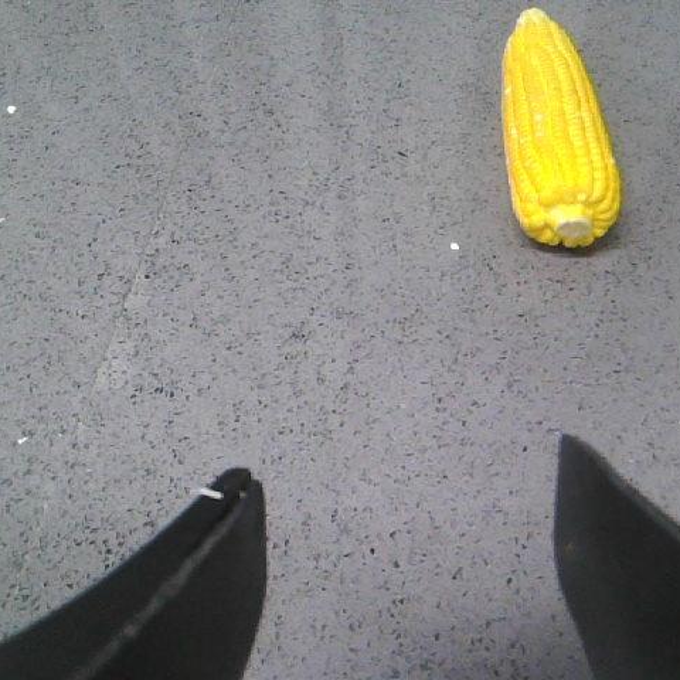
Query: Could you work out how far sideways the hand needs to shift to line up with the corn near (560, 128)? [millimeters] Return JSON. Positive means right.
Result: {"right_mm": 72}
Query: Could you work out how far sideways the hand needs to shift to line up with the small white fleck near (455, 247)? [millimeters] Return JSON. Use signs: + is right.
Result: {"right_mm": 23}
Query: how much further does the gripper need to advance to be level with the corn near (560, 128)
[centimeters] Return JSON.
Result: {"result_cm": 25.4}
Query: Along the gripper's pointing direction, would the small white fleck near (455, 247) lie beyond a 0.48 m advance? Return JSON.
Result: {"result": false}
